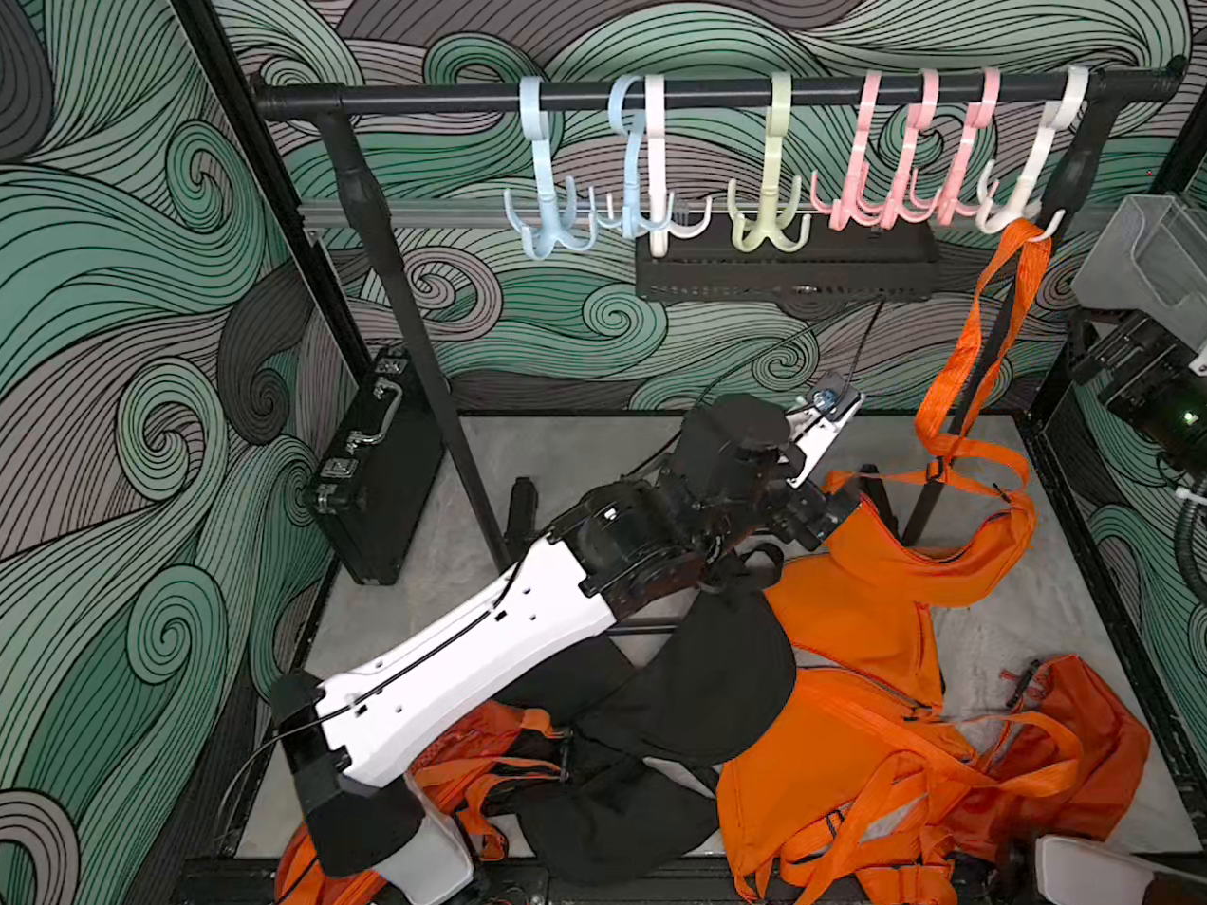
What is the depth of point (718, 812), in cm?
79.6
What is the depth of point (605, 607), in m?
0.448
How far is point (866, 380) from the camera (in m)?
1.240
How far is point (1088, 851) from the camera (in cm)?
59.9
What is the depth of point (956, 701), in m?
0.904
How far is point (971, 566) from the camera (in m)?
0.838
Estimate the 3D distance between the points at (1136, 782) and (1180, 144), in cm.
79.9
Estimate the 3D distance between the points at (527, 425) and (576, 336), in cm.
19.0
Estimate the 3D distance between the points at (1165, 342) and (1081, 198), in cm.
14.9
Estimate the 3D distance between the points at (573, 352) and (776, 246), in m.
0.674
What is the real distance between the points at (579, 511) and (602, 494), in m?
0.019
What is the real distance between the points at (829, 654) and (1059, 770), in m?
0.293
